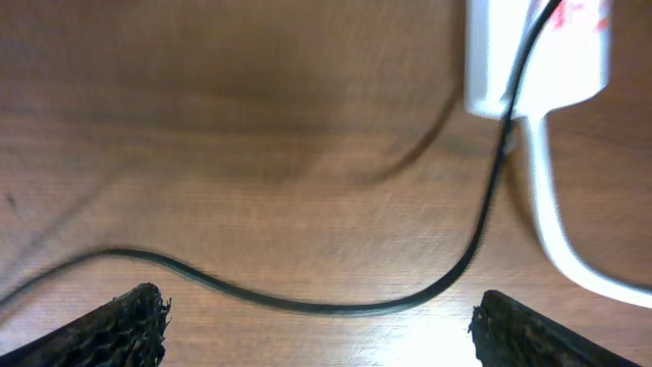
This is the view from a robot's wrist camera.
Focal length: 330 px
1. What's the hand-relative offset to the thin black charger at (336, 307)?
0.8 cm to the right; 7.6 cm down; 7.4 cm forward
